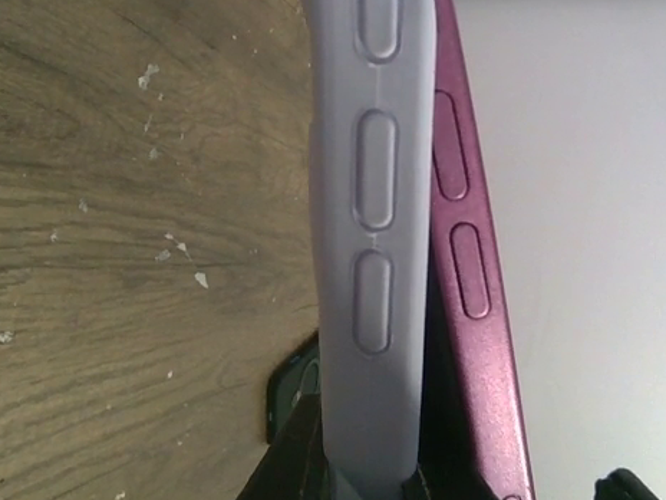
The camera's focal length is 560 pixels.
depth from camera for point (116, 448)
Answer: ~35.6 centimetres
Please tell me the depth of point (266, 344) as seen from the camera.
Answer: ~53.3 centimetres
Compute the norm of the vector from point (266, 344) to point (234, 20).
Answer: ~28.4 centimetres
what is distance of point (234, 20) to the camera
Answer: ~41.6 centimetres
Does point (48, 398) lie beyond 43 centimetres of the camera?
Answer: no
What is the depth value of point (223, 210)?
Answer: ~43.6 centimetres
I want to know how far point (246, 68) is from the camera.
Answer: ~44.0 centimetres
